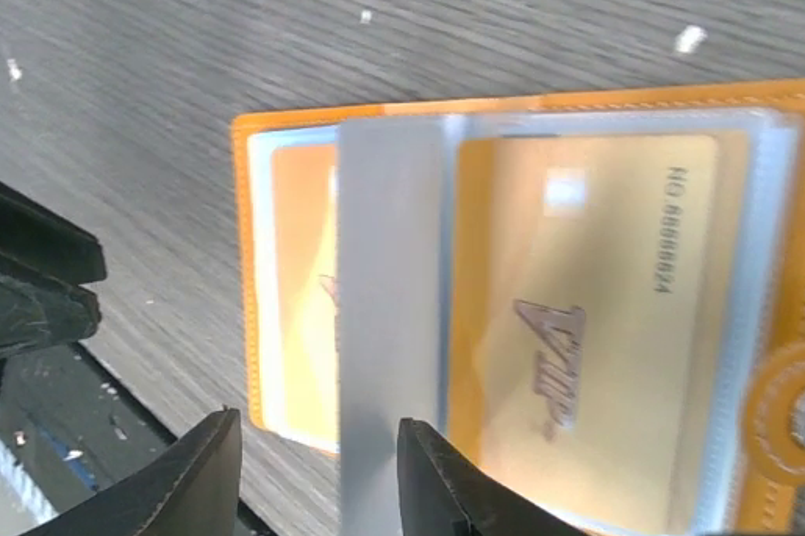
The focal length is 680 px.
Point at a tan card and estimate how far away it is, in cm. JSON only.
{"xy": [596, 239], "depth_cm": 14.1}
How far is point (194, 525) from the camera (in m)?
0.103
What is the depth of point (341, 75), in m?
0.186
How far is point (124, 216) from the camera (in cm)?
27.0
